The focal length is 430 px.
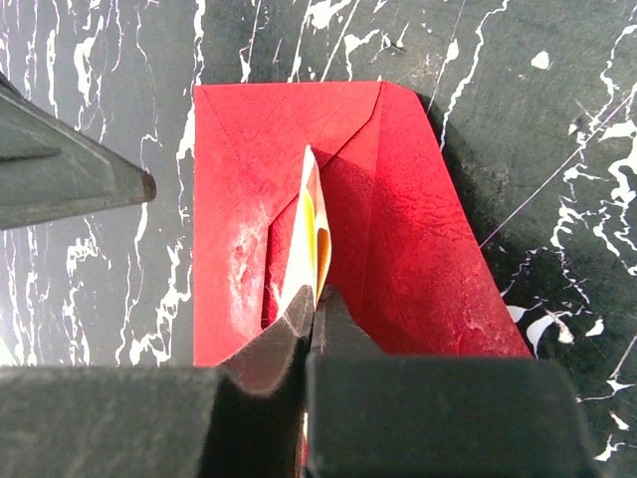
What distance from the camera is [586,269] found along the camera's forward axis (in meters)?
0.115

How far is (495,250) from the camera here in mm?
131

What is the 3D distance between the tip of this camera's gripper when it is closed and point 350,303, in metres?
0.013

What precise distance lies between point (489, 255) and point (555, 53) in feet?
0.195

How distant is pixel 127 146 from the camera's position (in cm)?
26.9

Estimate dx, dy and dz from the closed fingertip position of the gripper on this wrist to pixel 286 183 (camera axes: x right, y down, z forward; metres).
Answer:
(-0.013, -0.041, 0.024)

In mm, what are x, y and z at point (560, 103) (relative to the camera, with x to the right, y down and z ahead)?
(66, -37, 114)

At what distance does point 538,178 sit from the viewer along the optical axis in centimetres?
12.0

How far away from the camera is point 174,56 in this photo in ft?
0.736

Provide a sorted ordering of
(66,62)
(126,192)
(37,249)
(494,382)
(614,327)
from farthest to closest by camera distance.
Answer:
(37,249) → (66,62) → (126,192) → (614,327) → (494,382)

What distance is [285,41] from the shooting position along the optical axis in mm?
175

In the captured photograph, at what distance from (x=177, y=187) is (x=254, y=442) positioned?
0.678 feet

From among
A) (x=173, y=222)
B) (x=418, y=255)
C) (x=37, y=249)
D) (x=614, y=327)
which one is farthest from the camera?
(x=37, y=249)

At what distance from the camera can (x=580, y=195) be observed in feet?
0.372

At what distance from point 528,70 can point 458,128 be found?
25 millimetres

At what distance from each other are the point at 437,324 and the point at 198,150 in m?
0.136

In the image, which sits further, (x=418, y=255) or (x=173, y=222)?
(x=173, y=222)

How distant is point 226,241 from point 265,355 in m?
0.125

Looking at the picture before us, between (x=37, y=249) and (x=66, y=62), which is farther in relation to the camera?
(x=37, y=249)

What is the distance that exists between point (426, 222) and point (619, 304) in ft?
0.191

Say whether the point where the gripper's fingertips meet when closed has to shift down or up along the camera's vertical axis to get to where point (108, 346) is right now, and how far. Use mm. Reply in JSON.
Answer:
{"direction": "down", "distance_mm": 61}

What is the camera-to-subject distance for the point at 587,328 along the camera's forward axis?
0.382 ft

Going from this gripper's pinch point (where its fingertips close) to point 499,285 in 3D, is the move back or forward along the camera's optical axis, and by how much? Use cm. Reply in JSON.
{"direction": "back", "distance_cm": 1.8}

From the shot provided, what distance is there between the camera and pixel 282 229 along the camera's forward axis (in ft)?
0.589

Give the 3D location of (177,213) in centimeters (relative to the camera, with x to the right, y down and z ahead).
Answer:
(-7.7, -1.4, 24.2)

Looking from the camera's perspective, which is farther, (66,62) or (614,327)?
(66,62)

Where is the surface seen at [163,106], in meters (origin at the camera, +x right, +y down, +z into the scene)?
(-0.083, -0.072, 0.237)
